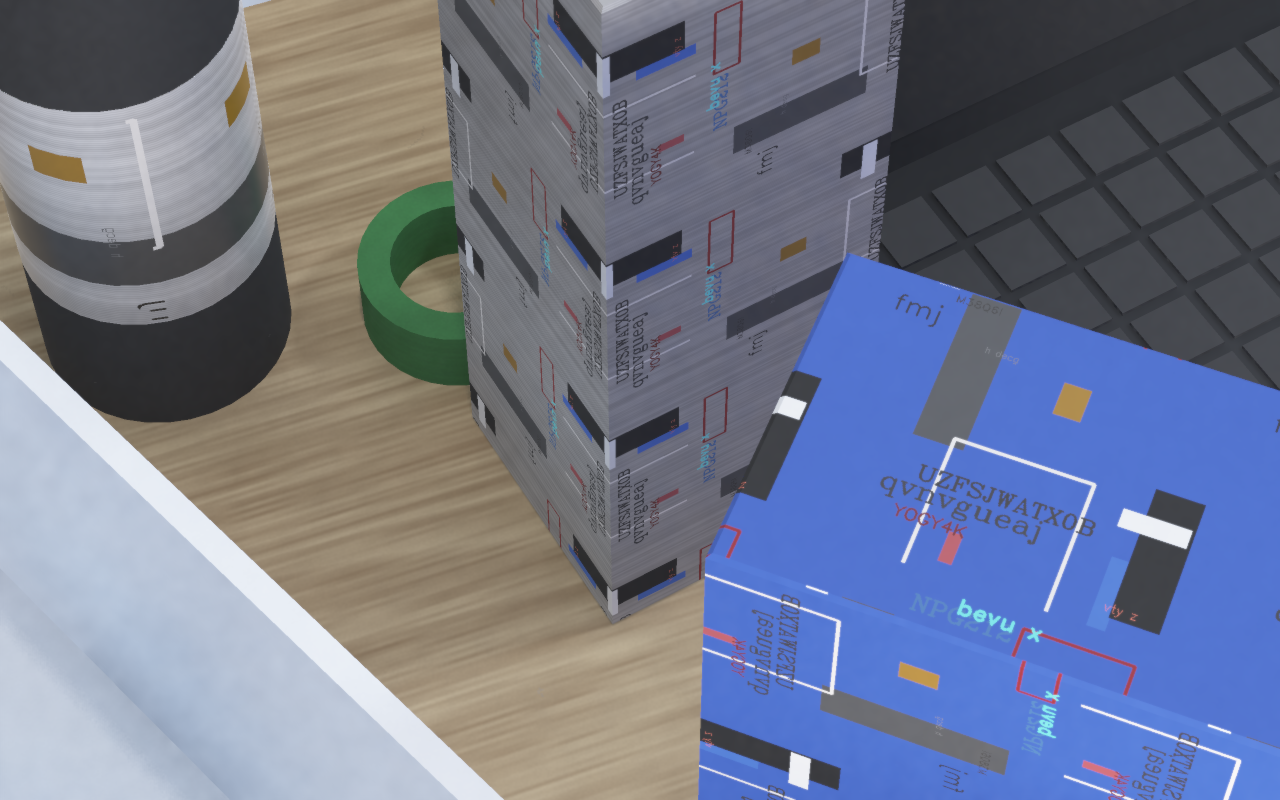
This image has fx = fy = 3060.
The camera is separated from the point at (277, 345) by 735 mm.
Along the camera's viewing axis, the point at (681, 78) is 552 mm out.
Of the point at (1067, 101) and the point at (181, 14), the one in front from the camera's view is the point at (181, 14).
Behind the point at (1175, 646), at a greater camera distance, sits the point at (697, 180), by 137 mm.
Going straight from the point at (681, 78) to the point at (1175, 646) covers 160 mm.
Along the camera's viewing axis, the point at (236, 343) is 716 mm out.
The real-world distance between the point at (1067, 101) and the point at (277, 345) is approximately 207 mm.
